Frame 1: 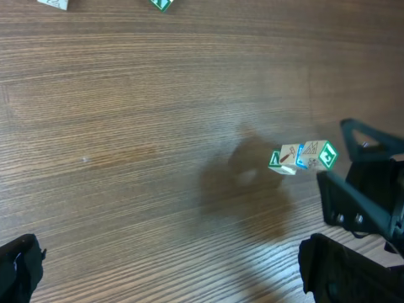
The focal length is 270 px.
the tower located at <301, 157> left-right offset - 168 mm to the right
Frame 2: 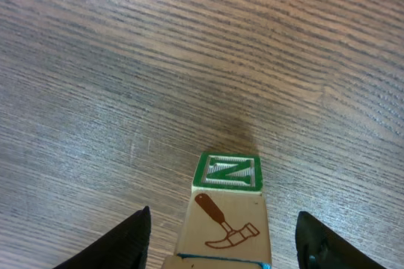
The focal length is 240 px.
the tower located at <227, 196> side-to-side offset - 2 mm to the right
